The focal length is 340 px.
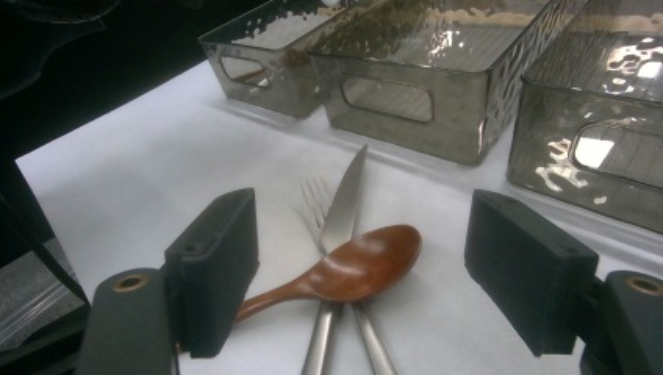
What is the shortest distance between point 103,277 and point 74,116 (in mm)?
705

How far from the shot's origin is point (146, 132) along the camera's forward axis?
421mm

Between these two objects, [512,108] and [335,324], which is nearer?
[335,324]

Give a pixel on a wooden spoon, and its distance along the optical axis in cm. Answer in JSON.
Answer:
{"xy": [355, 271], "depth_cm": 18.3}

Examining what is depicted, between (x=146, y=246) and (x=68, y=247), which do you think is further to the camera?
(x=68, y=247)

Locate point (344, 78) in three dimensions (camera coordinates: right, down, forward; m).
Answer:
(0.011, -0.088, 0.276)

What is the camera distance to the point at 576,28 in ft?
0.746

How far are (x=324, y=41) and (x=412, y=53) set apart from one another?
0.145 meters

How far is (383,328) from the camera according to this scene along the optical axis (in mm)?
183

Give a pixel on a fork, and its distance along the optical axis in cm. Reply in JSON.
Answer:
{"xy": [313, 194], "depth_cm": 27.2}

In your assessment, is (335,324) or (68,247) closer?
(335,324)

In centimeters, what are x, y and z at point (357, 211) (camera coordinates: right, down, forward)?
(1.9, 1.8, 24.8)

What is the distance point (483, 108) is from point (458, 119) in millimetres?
17

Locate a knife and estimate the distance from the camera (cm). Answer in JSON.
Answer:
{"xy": [349, 194], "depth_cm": 24.4}

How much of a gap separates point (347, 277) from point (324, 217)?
75 mm

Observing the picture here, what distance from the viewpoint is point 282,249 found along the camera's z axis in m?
0.239

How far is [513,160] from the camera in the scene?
217mm

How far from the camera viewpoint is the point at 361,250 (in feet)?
0.616

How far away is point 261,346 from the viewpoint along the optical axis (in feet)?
0.625

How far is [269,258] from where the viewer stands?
0.235 m
